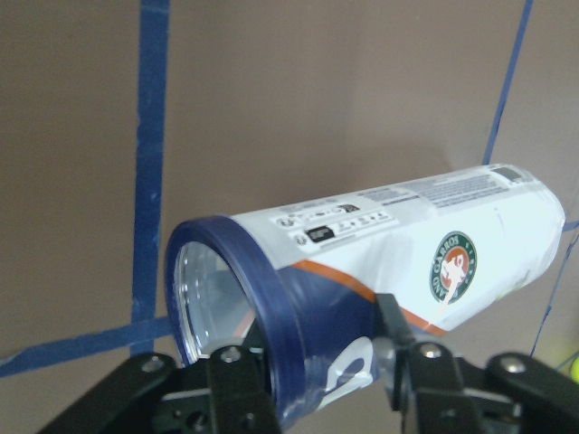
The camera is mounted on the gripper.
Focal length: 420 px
Query: Is distance camera to the spot at column 368, row 373 smaller than 22 cm?
Result: yes
Query: Estimate depth: the spot at column 526, row 267.
Result: around 21.4 cm
Query: Give me the depth of the spot at column 511, row 381.
Result: around 9.9 cm
Query: Identify the one closer to the camera: the spot at column 6, row 27 or the spot at column 555, row 150.
Result: the spot at column 6, row 27
